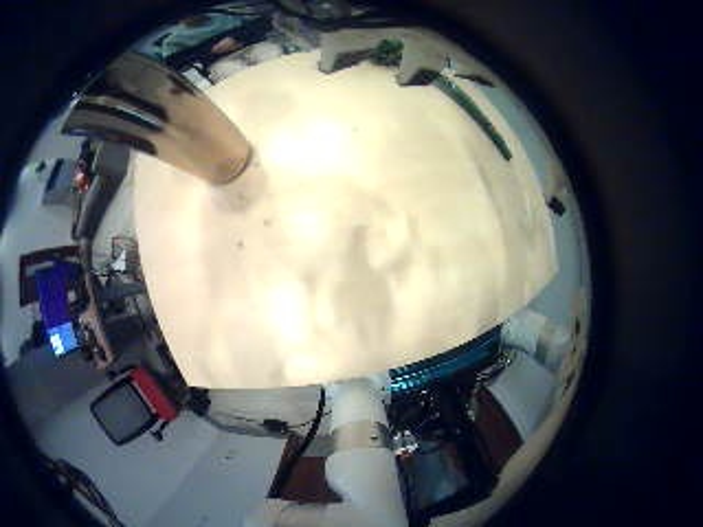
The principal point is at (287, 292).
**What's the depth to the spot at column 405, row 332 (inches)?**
Approx. 8.8 in.

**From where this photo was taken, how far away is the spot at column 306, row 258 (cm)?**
Approx. 23.9 cm.

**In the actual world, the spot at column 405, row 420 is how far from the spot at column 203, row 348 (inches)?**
Approx. 20.9 in.

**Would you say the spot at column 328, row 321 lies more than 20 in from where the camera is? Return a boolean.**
False

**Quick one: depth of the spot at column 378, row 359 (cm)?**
Approx. 24.1 cm.

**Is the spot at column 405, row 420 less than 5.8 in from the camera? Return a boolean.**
False

